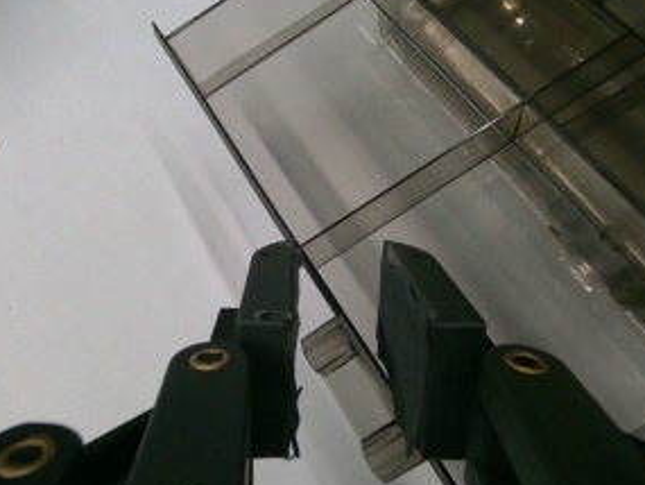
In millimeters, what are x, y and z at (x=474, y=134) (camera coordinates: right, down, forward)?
(52, -37, 174)

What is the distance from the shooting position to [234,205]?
7.14 inches

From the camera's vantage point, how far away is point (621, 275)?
0.136 meters

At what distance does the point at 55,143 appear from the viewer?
8.04 inches

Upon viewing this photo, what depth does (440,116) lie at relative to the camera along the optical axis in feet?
0.609

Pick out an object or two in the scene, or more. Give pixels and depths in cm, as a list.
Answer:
- small metal handle (331, 347): 9.2 cm

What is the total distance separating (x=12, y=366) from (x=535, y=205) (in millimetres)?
189

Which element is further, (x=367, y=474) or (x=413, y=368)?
(x=367, y=474)

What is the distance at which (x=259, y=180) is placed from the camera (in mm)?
185

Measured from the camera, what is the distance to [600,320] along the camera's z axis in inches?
5.91

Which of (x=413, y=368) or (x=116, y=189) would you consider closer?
(x=413, y=368)

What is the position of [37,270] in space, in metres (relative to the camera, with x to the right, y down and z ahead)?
(-0.109, 0.011, 0.181)

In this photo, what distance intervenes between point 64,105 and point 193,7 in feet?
0.244

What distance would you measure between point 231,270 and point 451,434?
10.9 cm

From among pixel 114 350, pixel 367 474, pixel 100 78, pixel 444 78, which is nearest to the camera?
pixel 367 474

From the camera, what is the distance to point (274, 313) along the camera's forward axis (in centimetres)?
7.6

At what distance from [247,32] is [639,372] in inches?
7.47

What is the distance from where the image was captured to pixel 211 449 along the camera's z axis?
0.051m
